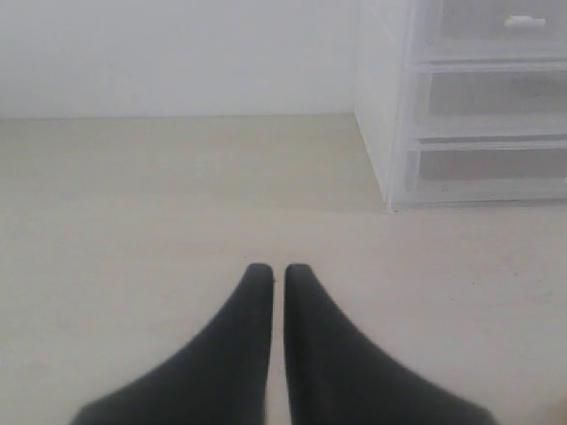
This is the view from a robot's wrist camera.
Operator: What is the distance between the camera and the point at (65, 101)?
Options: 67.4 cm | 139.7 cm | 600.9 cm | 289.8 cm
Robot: 67.4 cm
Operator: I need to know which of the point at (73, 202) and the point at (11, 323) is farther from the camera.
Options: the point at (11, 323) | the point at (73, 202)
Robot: the point at (73, 202)
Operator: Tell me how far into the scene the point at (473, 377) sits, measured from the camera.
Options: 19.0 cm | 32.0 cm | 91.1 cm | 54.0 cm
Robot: 32.0 cm
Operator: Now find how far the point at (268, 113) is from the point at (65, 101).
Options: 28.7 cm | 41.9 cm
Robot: 28.7 cm
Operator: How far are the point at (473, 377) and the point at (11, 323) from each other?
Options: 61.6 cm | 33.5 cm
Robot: 33.5 cm
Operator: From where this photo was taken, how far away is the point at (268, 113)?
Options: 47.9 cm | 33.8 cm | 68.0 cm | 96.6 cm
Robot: 68.0 cm
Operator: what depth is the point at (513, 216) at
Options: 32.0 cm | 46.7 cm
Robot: 46.7 cm
